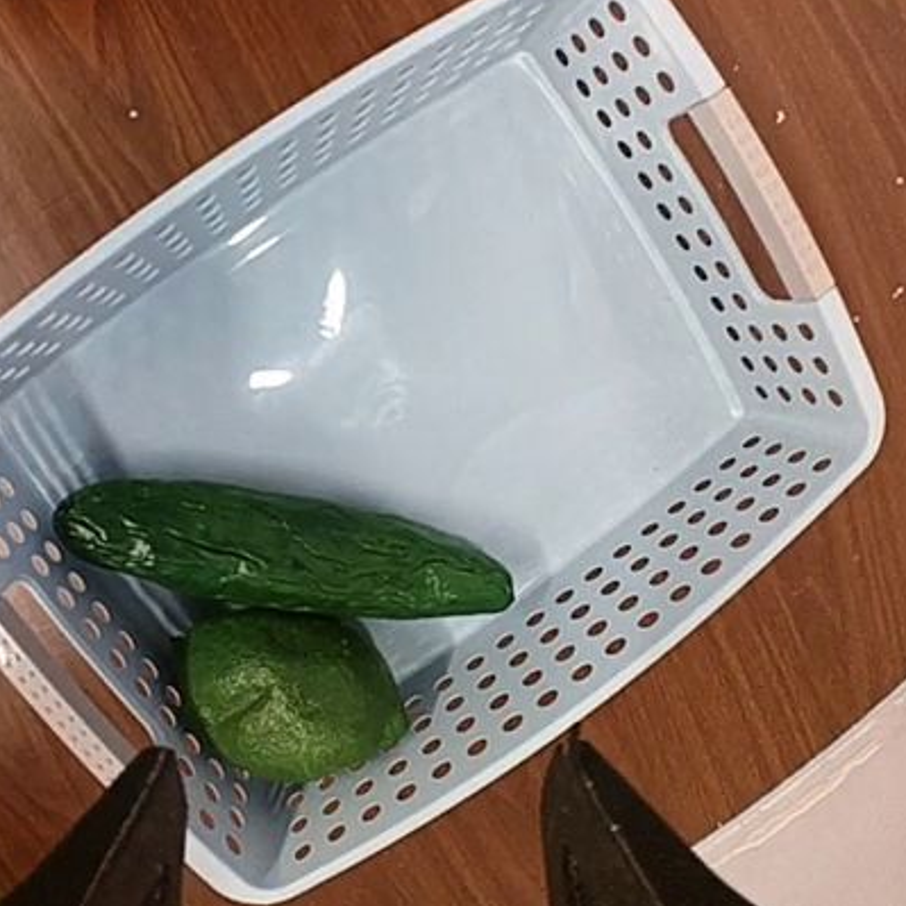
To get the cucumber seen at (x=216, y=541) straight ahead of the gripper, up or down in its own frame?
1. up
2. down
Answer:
2
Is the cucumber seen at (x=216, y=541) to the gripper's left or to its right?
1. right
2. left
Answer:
2
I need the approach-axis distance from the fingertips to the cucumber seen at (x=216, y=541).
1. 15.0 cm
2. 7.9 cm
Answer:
1
